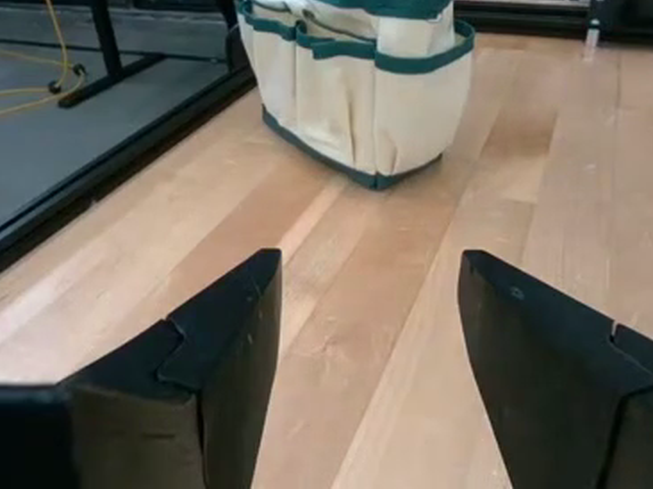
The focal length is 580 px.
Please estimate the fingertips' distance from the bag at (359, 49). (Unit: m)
The bag at (359, 49) is 0.265 meters away.
